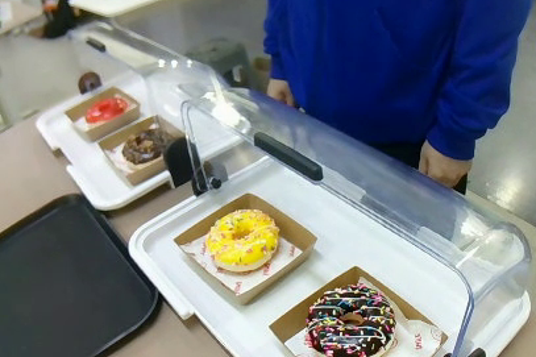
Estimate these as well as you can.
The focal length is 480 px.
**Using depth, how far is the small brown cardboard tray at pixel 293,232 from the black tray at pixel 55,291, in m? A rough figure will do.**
0.34 m or so.

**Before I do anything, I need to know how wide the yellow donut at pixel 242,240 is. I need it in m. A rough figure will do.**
Around 0.09 m across.

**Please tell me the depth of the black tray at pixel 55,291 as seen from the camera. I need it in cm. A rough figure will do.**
About 60 cm from the camera.

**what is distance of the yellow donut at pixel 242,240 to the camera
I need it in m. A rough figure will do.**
Close to 0.58 m.

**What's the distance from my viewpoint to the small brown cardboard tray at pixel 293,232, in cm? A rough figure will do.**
Approximately 60 cm.

